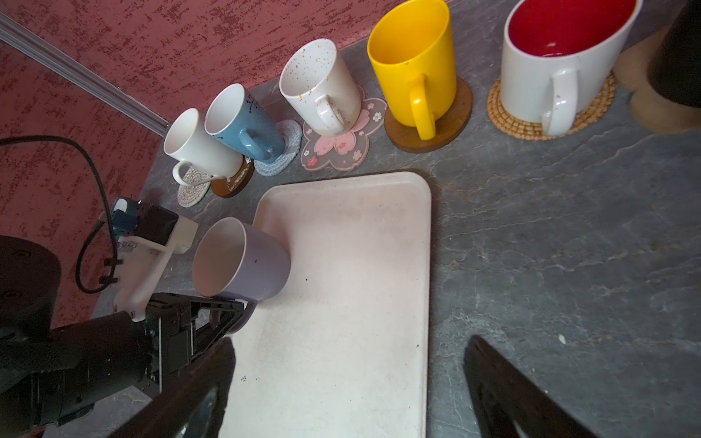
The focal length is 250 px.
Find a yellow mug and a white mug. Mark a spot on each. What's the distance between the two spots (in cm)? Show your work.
Yellow mug: at (410, 43), depth ≈ 27.9 cm
White mug: at (322, 92), depth ≈ 30.4 cm
Offset in the image plane ≈ 10.9 cm
Depth offset = 30.4 - 27.9 = 2.5 cm
Straight-line distance = √(offset in the image plane² + depth offset²) = √(10.9² + 2.5²) = 11.2 cm
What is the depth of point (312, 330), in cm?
29.6
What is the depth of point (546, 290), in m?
0.21
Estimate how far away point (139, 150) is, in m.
0.71
